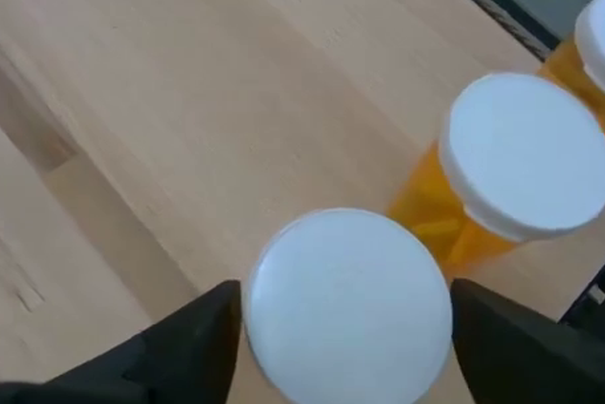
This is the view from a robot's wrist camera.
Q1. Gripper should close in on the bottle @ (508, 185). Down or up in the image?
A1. up

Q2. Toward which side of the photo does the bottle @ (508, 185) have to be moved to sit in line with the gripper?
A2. left

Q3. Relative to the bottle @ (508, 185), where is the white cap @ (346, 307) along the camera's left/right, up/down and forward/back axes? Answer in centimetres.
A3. left: 4.0 cm / down: 2.7 cm / back: 1.1 cm

